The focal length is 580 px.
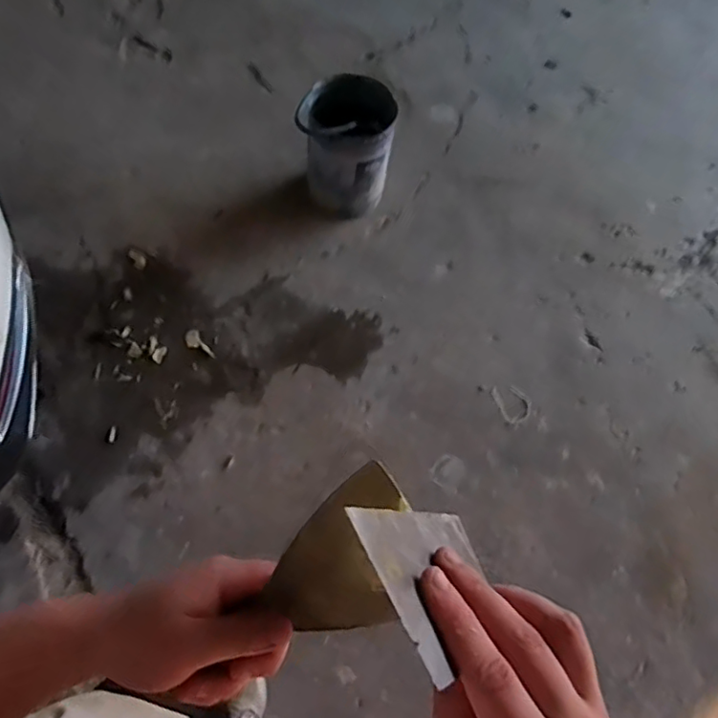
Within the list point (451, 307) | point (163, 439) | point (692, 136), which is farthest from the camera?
point (692, 136)

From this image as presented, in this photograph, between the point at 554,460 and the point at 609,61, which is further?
the point at 609,61

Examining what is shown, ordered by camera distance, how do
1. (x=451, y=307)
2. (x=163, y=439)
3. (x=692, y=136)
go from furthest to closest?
(x=692, y=136) → (x=451, y=307) → (x=163, y=439)

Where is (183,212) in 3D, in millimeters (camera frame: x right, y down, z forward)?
(-590, -490, 1953)

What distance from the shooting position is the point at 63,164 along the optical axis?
1926 mm

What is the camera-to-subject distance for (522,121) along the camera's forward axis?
225.4cm

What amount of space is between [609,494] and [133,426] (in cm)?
133.0

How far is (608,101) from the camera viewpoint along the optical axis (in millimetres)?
2361

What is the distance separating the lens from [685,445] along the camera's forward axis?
1728 millimetres

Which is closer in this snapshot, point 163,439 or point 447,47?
point 163,439

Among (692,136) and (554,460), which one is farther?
(692,136)

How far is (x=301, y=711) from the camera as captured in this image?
134.6 centimetres

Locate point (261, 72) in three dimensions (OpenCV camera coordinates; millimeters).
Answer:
(-375, -1101, 2247)

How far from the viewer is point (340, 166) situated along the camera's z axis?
5.872 feet

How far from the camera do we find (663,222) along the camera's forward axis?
6.962 feet

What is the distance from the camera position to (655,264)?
203.6 cm

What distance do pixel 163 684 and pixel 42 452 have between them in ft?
4.658

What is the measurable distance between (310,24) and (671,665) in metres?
2.505

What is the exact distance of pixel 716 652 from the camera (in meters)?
1.436

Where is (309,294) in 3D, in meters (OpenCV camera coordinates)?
(-0.156, -0.201, 1.833)

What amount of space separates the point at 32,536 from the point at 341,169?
52.47 inches

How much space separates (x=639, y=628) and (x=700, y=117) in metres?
2.007

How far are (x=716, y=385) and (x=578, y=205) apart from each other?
76.3 cm
